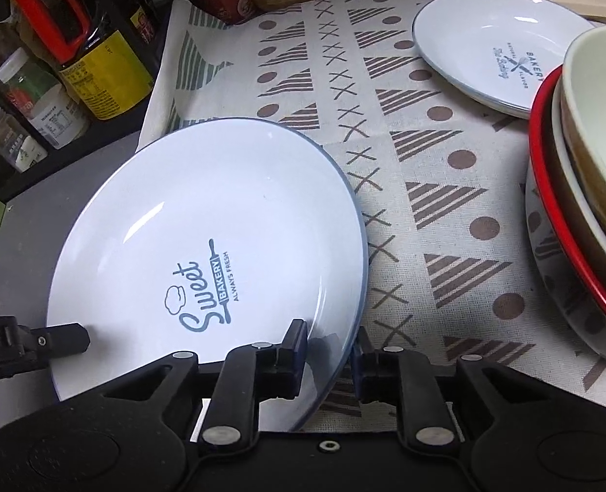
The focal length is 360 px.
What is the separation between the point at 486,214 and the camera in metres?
0.193

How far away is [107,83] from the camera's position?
0.893 ft

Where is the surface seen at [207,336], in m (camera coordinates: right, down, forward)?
(-0.050, 0.047, 0.180)

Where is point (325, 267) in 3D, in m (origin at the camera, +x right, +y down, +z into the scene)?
(0.010, 0.010, 0.162)

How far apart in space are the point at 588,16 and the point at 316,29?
0.971 ft

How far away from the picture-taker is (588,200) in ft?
0.300

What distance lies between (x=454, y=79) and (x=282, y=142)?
0.426ft

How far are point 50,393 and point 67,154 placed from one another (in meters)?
0.255

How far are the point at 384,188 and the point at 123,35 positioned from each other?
242 mm

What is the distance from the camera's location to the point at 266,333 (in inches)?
6.64

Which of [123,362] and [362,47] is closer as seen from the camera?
[123,362]

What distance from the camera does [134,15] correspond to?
255mm

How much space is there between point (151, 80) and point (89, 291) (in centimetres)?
21.0

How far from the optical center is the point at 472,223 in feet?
0.634

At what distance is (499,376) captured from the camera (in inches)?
2.96

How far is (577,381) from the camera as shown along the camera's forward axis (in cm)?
14.1

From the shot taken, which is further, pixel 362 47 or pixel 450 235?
pixel 362 47

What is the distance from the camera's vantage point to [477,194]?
199 millimetres

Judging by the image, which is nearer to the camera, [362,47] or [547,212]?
[547,212]

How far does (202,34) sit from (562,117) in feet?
1.130

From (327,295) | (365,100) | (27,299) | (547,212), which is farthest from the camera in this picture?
(27,299)

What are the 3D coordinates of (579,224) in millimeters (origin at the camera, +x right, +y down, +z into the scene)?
(90, -7, 94)

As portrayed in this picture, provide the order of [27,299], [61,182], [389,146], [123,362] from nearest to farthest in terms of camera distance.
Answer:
[123,362]
[389,146]
[27,299]
[61,182]
